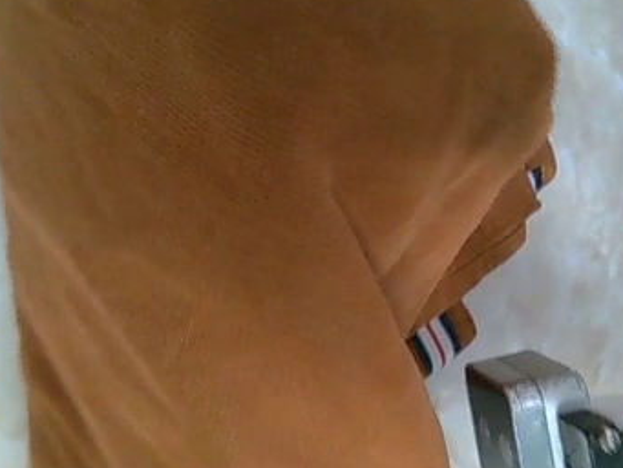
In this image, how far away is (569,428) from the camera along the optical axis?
17.8cm

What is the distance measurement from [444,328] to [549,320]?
0.081 m

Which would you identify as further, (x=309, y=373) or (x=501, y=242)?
(x=501, y=242)

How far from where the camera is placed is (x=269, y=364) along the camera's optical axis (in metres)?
0.137

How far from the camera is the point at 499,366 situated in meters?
0.208

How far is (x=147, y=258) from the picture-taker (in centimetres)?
13.6

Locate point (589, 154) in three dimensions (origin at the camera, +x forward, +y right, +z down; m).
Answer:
(0.343, 0.134, -0.038)

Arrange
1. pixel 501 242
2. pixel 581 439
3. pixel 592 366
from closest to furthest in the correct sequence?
1. pixel 581 439
2. pixel 501 242
3. pixel 592 366

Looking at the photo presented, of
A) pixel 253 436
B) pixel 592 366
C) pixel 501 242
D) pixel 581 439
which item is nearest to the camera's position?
pixel 253 436

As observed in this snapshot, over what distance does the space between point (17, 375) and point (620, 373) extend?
323 millimetres

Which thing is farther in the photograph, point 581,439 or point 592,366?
point 592,366

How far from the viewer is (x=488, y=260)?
11.81 inches

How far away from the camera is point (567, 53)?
0.320 metres

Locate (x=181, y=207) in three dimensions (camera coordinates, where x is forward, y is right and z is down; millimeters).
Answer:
(136, -24, -5)

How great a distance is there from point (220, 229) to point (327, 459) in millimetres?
51

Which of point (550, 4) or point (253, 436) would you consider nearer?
point (253, 436)

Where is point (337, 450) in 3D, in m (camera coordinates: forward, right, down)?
(0.142, 0.005, 0.043)

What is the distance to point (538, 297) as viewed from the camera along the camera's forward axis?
13.35 inches

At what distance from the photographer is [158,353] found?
13.7 centimetres

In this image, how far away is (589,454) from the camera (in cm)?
17.0

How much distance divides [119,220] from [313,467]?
0.061 meters
